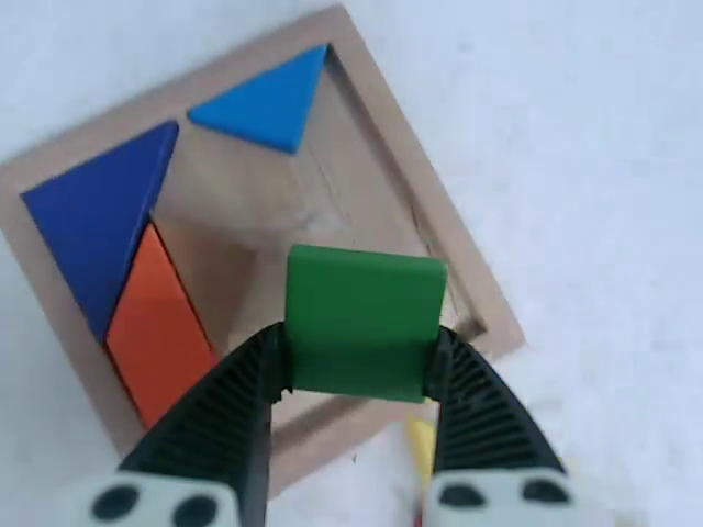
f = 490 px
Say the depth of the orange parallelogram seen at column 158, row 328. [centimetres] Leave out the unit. 14.8
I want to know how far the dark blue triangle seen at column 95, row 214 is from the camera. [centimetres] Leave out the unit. 14.8
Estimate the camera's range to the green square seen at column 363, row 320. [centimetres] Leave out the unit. 11.6
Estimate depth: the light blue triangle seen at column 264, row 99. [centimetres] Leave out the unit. 15.2
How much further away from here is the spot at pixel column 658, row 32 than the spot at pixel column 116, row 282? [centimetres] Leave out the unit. 2.8
